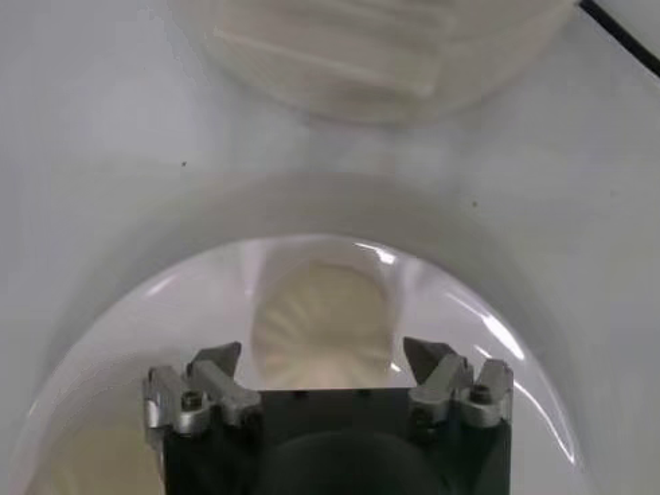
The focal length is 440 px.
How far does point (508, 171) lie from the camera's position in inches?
11.70

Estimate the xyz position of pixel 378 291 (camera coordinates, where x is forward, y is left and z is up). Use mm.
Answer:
(249, -27, -24)

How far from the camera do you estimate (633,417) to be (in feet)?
0.917

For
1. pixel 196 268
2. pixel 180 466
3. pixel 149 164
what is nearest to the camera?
pixel 180 466

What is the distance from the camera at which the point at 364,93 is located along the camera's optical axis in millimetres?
289

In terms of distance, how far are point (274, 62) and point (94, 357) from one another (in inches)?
8.12

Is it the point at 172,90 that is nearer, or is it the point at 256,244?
the point at 256,244

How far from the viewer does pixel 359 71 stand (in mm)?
288

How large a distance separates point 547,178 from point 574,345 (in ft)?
0.357

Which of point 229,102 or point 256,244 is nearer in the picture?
point 256,244

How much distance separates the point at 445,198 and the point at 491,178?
0.034 metres

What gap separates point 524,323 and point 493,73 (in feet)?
0.547

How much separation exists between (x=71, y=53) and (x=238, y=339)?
0.214m

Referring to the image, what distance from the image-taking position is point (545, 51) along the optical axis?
0.314 meters

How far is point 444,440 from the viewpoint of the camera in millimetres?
145

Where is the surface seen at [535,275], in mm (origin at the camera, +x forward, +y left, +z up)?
(288, -131, -18)

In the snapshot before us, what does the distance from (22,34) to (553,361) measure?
15.67 inches

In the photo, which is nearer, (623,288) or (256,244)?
(256,244)

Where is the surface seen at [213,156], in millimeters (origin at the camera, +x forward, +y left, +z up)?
(279, 75, 57)

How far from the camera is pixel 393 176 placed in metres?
0.289

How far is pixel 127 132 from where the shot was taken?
0.276 m

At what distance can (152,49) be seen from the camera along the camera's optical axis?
286 mm

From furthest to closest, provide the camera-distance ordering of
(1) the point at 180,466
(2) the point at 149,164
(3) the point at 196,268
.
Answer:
1. (2) the point at 149,164
2. (3) the point at 196,268
3. (1) the point at 180,466
